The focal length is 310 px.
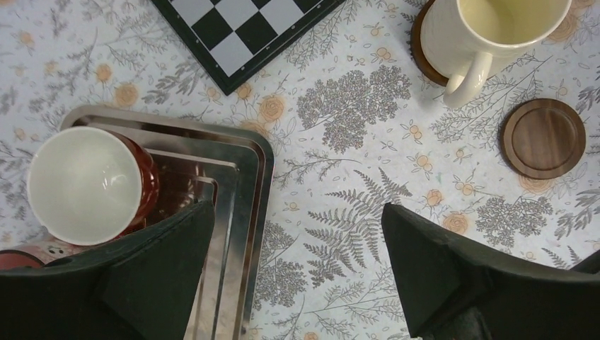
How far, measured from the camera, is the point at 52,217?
29.4 cm

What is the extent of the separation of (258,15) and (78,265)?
1.074ft

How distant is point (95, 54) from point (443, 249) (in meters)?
0.435

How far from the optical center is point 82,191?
328mm

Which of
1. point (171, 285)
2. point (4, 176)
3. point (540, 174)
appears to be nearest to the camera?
point (171, 285)

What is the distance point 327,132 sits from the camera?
352 millimetres

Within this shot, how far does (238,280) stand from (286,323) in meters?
0.075

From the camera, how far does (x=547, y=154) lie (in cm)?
33.5

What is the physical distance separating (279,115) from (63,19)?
0.291m

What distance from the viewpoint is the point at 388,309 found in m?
0.352

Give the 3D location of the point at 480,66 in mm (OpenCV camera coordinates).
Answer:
(154, -91, 259)

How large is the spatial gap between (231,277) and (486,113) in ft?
1.150

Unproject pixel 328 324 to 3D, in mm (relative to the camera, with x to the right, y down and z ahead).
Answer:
(32, 178, 355)

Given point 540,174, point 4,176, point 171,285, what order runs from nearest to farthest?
point 171,285
point 540,174
point 4,176

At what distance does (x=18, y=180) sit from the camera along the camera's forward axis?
0.372 meters

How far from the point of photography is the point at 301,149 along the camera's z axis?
35.4 cm

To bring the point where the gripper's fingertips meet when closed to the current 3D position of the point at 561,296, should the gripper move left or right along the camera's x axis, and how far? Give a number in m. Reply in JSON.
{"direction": "right", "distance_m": 0.044}

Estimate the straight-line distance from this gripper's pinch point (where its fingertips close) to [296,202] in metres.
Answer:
0.206

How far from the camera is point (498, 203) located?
0.344 metres

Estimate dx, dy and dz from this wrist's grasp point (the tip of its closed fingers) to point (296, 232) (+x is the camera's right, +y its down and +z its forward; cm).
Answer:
(-0.3, 5.1, 20.6)

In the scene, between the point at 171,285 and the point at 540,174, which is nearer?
the point at 171,285

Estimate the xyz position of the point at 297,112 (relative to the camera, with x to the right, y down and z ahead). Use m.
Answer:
(-0.005, -0.070, 0.353)

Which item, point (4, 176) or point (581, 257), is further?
point (4, 176)

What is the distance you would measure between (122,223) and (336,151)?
23.1cm

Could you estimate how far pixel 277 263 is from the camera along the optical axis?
35.7 cm

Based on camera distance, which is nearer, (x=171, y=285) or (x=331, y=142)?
(x=171, y=285)

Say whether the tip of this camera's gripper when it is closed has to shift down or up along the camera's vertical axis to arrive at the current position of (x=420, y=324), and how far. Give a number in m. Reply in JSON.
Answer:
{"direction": "down", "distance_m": 0.033}
